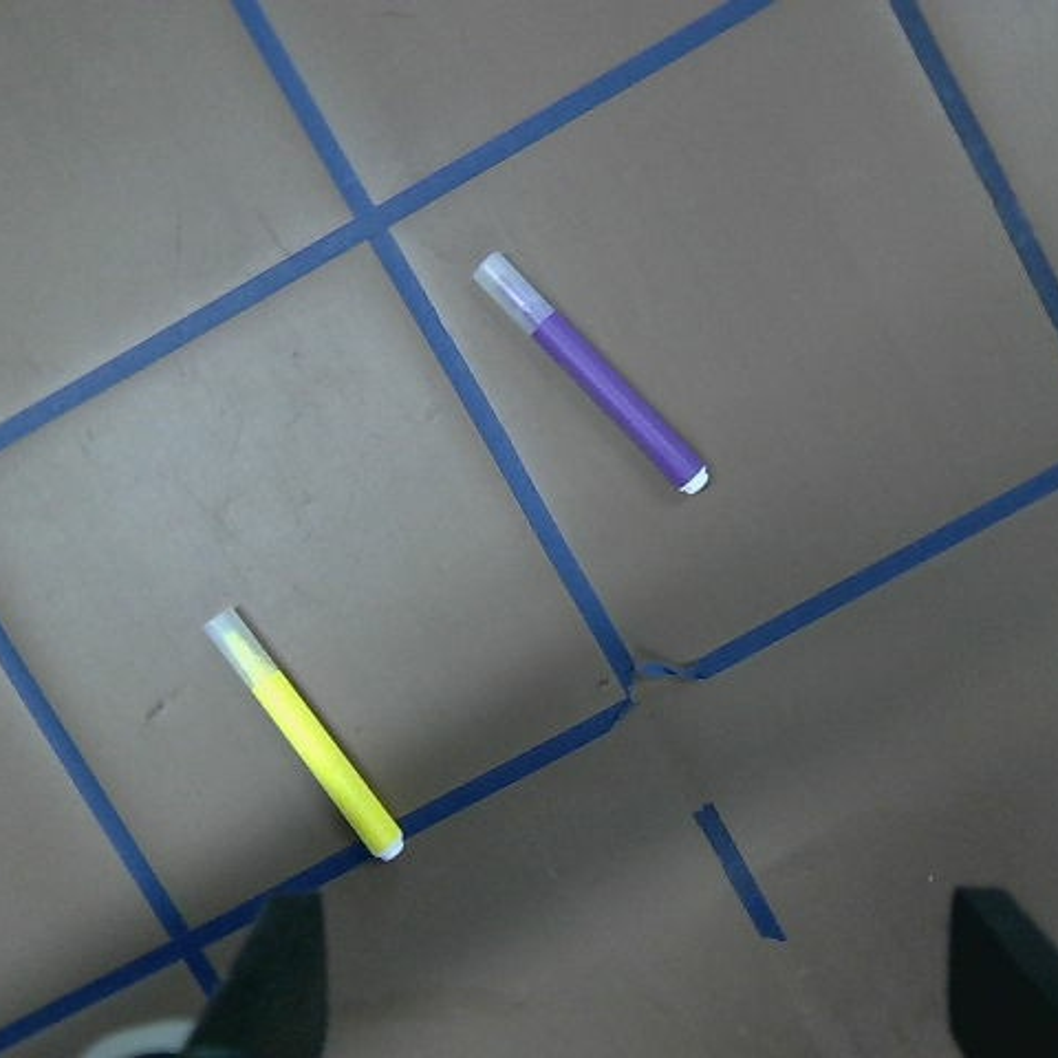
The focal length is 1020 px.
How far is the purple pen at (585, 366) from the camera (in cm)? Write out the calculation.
Actual size ≈ 13.4 cm
Edge pixels: (483, 261), (703, 486)
Size in pixels = √((703 - 483)² + (486 - 261)²) = 315 px
Distance = focal length · actual size / size in pixels = 1020 · 13.4 / 315 = 43.4 cm
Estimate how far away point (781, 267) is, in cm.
43.7
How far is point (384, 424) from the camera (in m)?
0.445
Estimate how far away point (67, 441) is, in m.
0.447
